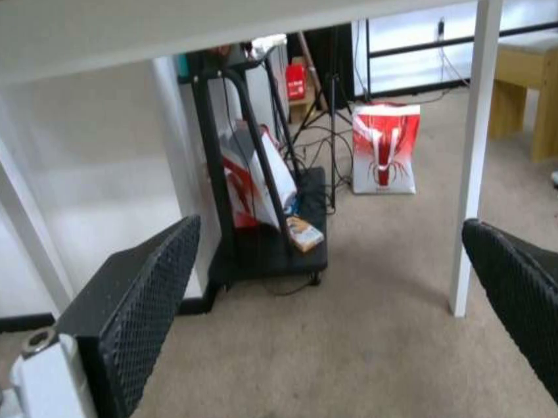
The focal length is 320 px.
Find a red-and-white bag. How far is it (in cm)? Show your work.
Position in the image: (384, 127)
Endpoints: (353, 147), (413, 148)
Apparent size = √((413 − 353)² + (148 − 147)²) = 60 px
Actual size ≈ 26.0 cm
Depth = focal length × actual size / apparent size = 320 × 26.0 / 60 = 138.7 cm
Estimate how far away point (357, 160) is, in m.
1.48
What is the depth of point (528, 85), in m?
1.52
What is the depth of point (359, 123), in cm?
142.1
